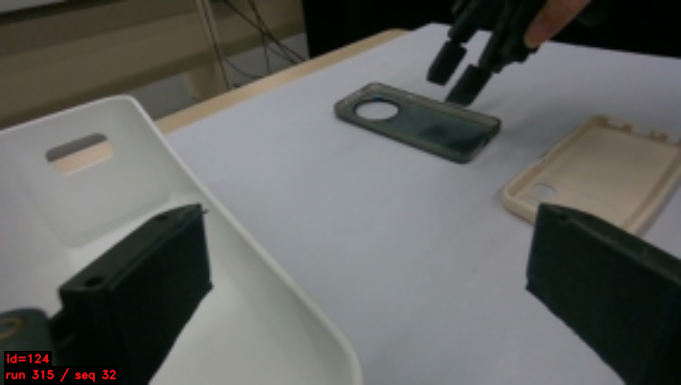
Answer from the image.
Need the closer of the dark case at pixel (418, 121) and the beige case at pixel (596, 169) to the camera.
The beige case
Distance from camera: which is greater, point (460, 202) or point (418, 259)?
Point (460, 202)
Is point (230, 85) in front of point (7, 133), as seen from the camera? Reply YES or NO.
NO
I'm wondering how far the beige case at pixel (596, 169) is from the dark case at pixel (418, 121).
165 millimetres
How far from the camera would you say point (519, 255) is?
234 millimetres
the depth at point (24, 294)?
234 millimetres
